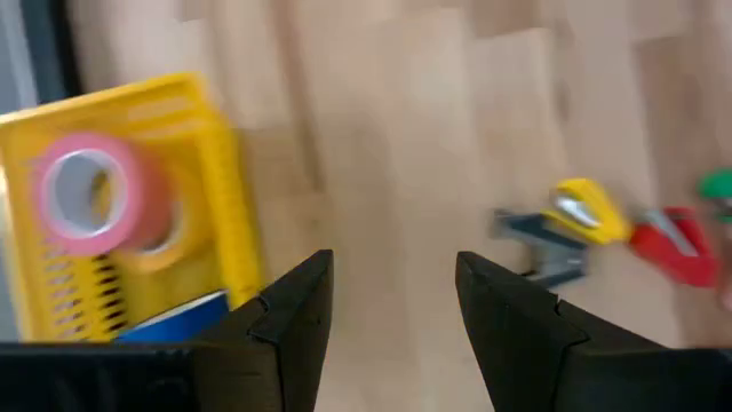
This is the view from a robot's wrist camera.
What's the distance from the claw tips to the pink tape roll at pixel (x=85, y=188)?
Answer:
Close to 16.5 centimeters.
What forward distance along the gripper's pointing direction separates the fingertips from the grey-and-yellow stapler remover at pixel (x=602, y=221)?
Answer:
7.5 centimeters in the pointing direction.
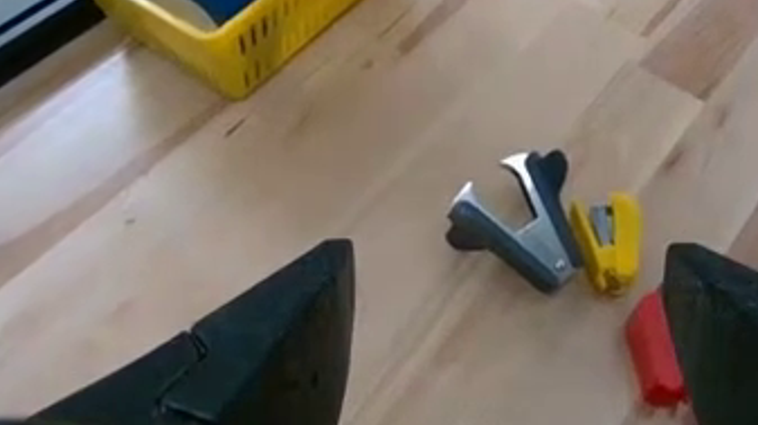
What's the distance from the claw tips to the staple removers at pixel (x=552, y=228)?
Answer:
Close to 18.8 centimeters.
